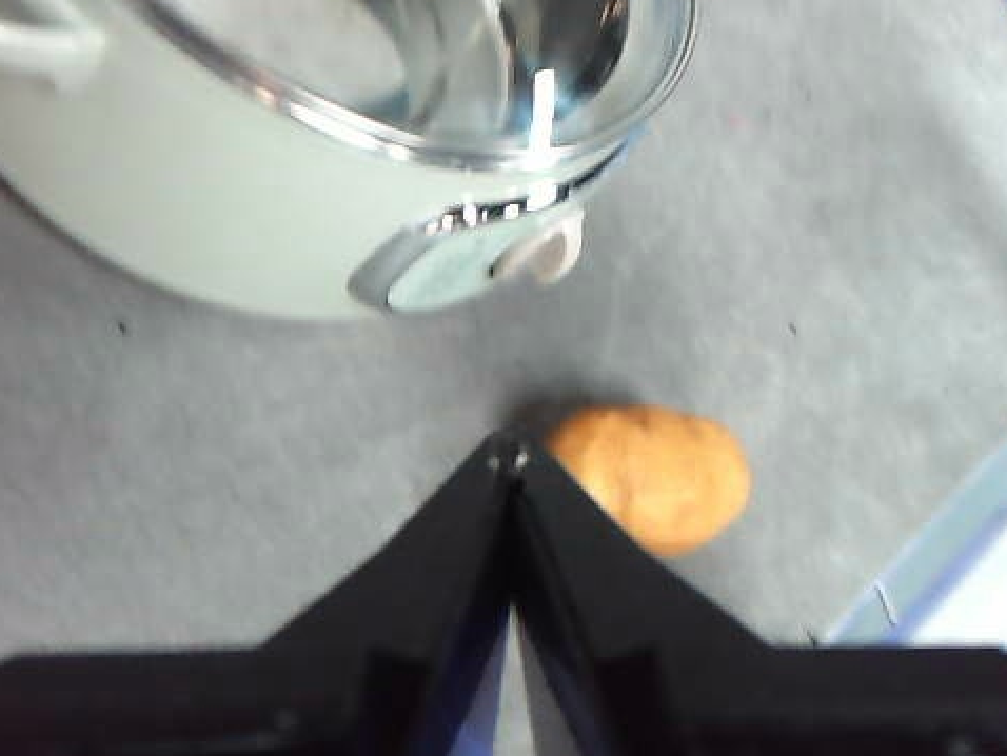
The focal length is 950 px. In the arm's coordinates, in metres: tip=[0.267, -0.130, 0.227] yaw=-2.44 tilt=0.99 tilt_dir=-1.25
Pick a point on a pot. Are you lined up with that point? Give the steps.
Pot: at (312, 36)
Where the gripper would land if lowered vertically: (162, 672)
Gap right in the image ≈ 0.014 m
Gap up in the image ≈ 0.255 m
Image right, in the arm's axes = (cos(yaw), sin(yaw)) = (cos(-2.44), sin(-2.44)) = (-0.764, -0.645)
Image up, in the arm's axes = (-sin(yaw), cos(yaw)) = (0.645, -0.764)
Move = gap right × image right + gap up × image up = 0.014 × (-0.764, -0.645) + 0.255 × (0.645, -0.764) = (0.154, -0.204) m
Goal = tip + move = (0.267, -0.130) + (0.154, -0.204) = (0.421, -0.334) m
Distance to move = √(0.154² + (-0.204)²) = 0.256 m
Lined up (within 0.02 m)? 0.256 ≥ 0.02, so no
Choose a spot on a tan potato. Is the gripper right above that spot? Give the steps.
Tan potato: at (668, 470)
Where the gripper would land if lowered vertically: (162, 672)
Gap right in the image ≈ 0.174 m
Gap up in the image ≈ 0.081 m
Image right, in the arm's axes = (cos(yaw), sin(yaw)) = (cos(-2.44), sin(-2.44)) = (-0.764, -0.645)
Image up, in the arm's axes = (-sin(yaw), cos(yaw)) = (0.645, -0.764)
Move = gap right × image right + gap up × image up = 0.174 × (-0.764, -0.645) + 0.081 × (0.645, -0.764) = (-0.081, -0.174) m
Goal = tip + move = (0.267, -0.130) + (-0.081, -0.174) = (0.186, -0.304) m
Distance to move = √((-0.081)² + (-0.174)²) = 0.192 m
Lined up (within 0.02 m)? 0.192 ≥ 0.02, so no
